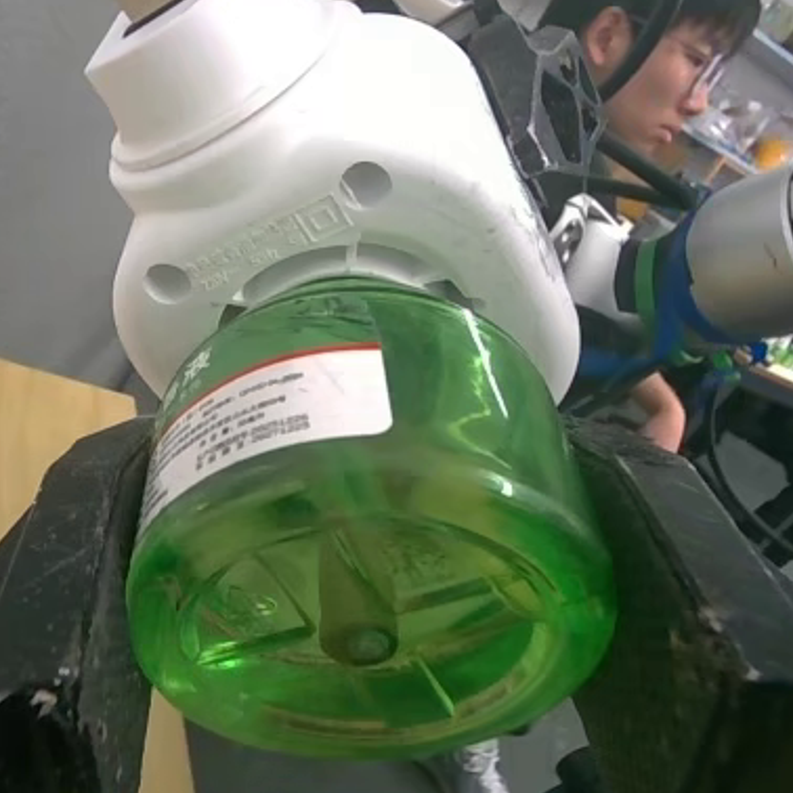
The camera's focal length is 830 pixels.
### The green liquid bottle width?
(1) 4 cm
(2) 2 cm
1

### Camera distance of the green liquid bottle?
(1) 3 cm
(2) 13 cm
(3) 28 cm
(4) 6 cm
4

